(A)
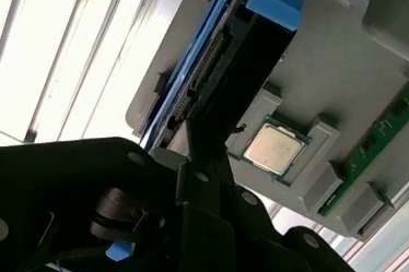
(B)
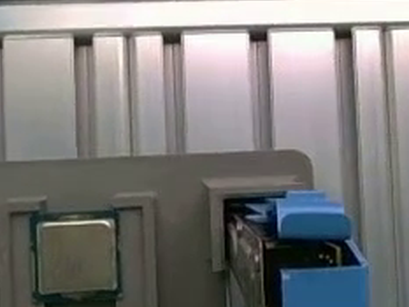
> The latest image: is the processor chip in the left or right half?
Left
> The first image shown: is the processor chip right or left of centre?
Right
